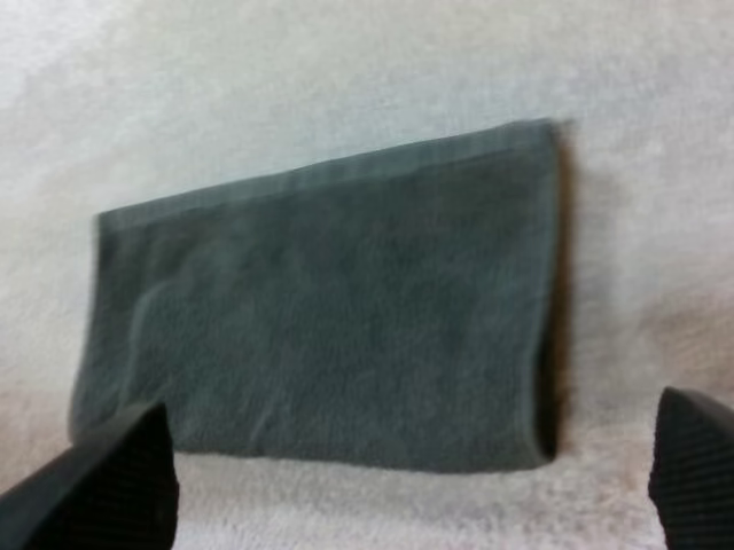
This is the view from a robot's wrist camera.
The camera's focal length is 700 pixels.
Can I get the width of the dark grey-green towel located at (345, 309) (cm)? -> Probably around 15.2 centimetres.
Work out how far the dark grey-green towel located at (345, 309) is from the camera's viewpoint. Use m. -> Close to 0.337 metres.
